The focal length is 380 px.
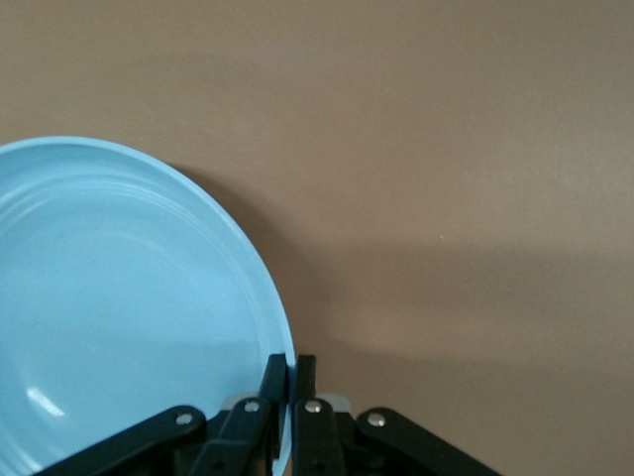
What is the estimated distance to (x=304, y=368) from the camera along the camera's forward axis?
0.474 ft

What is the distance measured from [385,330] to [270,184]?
9.1cm

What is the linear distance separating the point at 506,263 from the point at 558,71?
0.299 feet

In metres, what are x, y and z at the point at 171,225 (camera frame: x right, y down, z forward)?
(-0.064, -0.006, 0.165)

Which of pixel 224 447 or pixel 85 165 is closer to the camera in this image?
pixel 224 447

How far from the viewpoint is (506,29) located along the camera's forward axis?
0.174 metres

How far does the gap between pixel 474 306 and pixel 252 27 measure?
17.0cm

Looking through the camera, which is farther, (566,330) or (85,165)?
(566,330)

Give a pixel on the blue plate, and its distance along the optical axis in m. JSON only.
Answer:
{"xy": [119, 316], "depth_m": 0.174}

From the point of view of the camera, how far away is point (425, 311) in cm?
18.8

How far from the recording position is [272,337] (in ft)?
0.541

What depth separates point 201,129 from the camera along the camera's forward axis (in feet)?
0.598

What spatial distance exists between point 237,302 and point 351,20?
0.139 meters

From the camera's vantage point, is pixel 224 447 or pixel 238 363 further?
pixel 238 363

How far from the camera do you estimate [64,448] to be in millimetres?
181

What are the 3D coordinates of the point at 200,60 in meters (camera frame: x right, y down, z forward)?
(-0.056, -0.084, 0.179)

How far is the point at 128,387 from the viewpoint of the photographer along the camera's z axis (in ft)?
0.585

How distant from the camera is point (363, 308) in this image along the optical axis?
0.618 feet
